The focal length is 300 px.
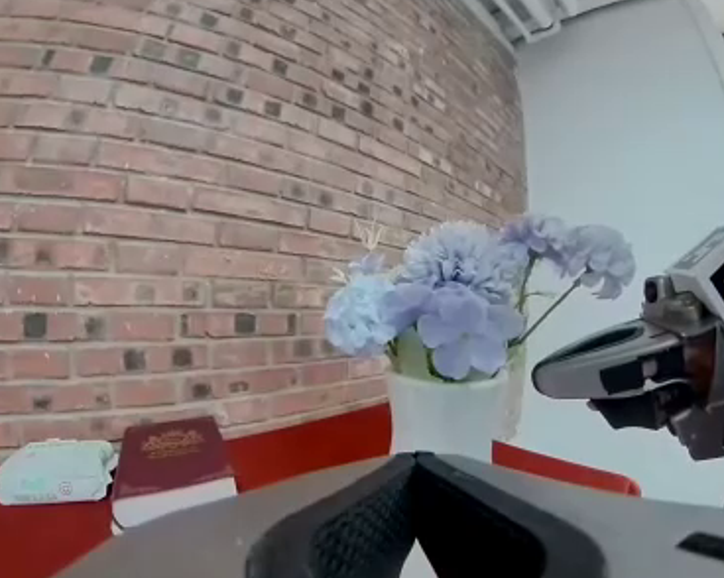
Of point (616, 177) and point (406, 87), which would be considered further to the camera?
point (616, 177)

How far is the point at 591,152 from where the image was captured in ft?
3.727

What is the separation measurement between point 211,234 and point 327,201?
27.2cm

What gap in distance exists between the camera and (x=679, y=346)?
12.3 cm

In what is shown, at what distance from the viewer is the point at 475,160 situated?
3.518 ft

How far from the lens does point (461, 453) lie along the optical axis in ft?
0.474

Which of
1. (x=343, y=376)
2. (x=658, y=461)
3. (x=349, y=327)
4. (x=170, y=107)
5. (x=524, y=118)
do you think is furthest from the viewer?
(x=524, y=118)

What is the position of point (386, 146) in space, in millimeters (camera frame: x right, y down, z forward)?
(61, -404, 802)

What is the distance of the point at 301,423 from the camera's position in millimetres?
635

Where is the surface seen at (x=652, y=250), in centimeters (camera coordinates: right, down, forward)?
(124.5, -19.7, 93.4)

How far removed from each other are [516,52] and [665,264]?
4.914 ft

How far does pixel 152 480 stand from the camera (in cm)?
28.7

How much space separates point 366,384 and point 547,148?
58.33 inches

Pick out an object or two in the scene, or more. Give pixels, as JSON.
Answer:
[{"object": "brick wall", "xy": [128, 168]}]

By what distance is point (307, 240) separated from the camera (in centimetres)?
66.5

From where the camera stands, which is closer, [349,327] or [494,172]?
[349,327]

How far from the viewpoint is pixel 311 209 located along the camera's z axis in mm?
670

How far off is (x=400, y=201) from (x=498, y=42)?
137.3 cm
